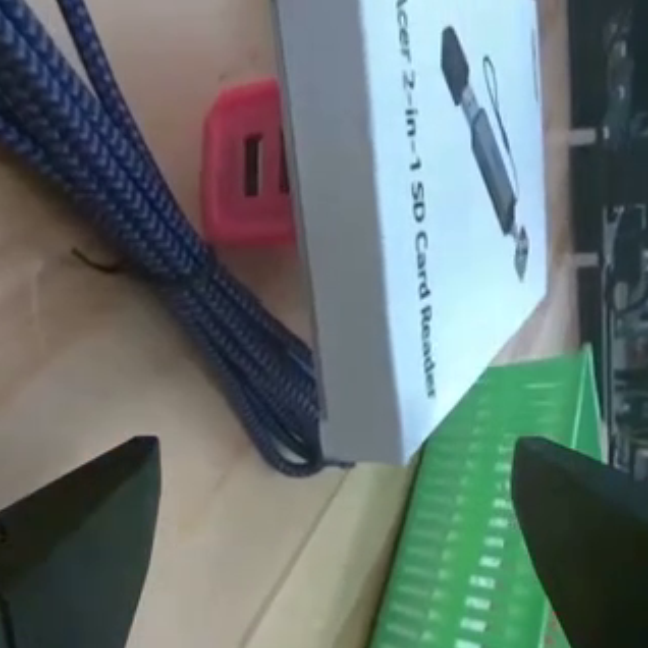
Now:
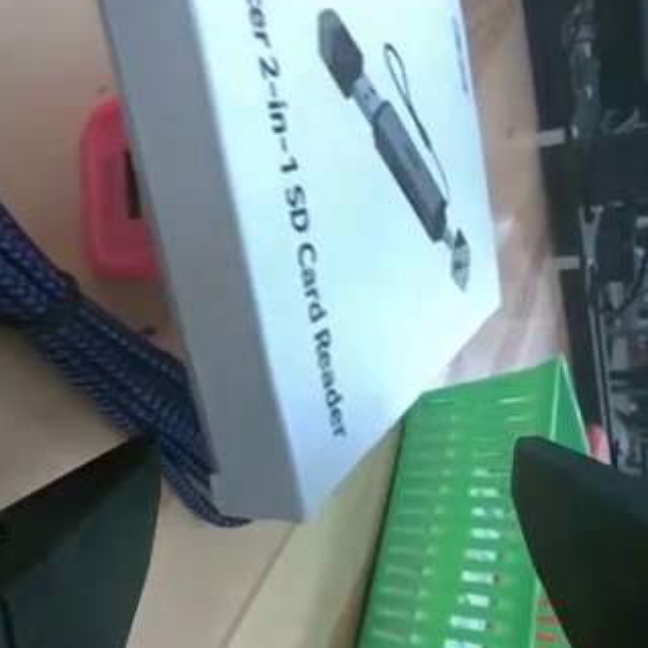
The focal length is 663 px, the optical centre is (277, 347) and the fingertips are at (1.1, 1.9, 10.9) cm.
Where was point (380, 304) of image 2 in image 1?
[466, 288]
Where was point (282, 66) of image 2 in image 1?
[416, 78]
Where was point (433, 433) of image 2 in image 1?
[458, 410]
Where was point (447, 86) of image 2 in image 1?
[523, 93]
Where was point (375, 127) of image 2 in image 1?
[473, 131]
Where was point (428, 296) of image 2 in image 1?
[496, 283]
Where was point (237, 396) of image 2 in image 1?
[358, 357]
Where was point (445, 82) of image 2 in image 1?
[522, 89]
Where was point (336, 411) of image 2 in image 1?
[430, 376]
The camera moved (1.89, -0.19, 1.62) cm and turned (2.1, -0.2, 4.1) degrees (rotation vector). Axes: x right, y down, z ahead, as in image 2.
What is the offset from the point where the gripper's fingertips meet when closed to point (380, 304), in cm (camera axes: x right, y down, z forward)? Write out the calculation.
Match in image 1: (466, 288)
Lens distortion: small
Without the rotation = (466, 288) rotated by (-2.1, 0.2, -4.1) degrees = (464, 299)
Parallax in x = 464 − 380 = 84 px
Pixels from centre = 464 − 277 = 187 px
Depth = (focal length × move right − pixels from centre × move ahead) / parallax = (663 × 1.89 − 187 × 1.62) / 84 = (1253.07 − 302.94) / 84 = 950.13 / 84 = 11.3 cm
Right of the camera = (x − centre x) × depth / focal length = (380 − 277) × 11.3 / 663 = 1.8 cm
Down from the camera = (y − centre y) × depth / focal length = (304 − 347) × 11.3 / 663 = -0.7 cm
From the fingertips = (right, down, depth) − fingertips = (1.8, -0.7, 11.3) − (1.1, 1.9, 10.9) = (0.7, -2.6, 0.4) cm
If I closed now, would that point be between the fingertips? no
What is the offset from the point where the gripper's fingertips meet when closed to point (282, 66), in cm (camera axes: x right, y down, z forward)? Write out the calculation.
Match in image 1: (416, 78)
Lens distortion: small
Without the rotation = (416, 78) rotated by (-2.1, 0.2, -4.1) degrees = (398, 97)
Parallax in x = 398 − 282 = 116 px
Pixels from centre = 398 − 277 = 121 px
Depth = (focal length × move right − pixels from centre × move ahead) / parallax = (663 × 1.89 − 121 × 1.62) / 116 = (1253.07 − 196.02) / 116 = 1057.05 / 116 = 9.1 cm
Right of the camera = (x − centre x) × depth / focal length = (282 − 277) × 9.1 / 663 = 0.1 cm
Down from the camera = (y − centre y) × depth / focal length = (66 − 347) × 9.1 / 663 = -3.9 cm
From the fingertips = (right, down, depth) − fingertips = (0.1, -3.9, 9.1) − (1.1, 1.9, 10.9) = (-1.0, -5.8, -1.8) cm
If I closed now, would that point be between the fingertips? no
